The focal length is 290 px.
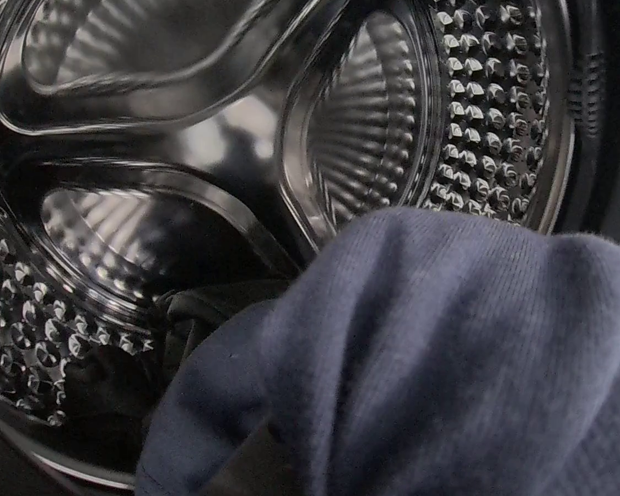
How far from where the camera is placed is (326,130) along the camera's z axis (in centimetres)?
27.1

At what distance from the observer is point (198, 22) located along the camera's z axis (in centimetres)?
18.8

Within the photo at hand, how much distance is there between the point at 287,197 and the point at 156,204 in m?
0.13

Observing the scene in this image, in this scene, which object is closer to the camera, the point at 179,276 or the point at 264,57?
the point at 264,57

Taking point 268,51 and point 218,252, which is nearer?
point 268,51

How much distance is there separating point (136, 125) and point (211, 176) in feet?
0.26

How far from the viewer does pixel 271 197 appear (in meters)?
0.28

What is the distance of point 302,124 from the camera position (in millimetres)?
251

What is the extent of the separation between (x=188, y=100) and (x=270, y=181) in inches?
4.06

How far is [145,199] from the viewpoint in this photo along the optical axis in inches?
10.28

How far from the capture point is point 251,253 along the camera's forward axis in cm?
31.4

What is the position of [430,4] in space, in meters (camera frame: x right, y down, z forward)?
(0.123, -0.264, 0.220)

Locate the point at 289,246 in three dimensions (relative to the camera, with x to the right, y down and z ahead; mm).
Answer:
(-22, -1, 317)

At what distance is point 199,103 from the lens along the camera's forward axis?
0.21 m

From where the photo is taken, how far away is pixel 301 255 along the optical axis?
0.33 meters

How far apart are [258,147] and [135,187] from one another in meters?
0.12

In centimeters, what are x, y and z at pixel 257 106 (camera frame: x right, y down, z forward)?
(-4.9, -11.8, 22.5)

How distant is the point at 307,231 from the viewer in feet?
1.03

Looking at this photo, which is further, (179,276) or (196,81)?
(179,276)

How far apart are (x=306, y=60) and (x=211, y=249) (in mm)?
210

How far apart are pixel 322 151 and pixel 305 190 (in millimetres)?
44
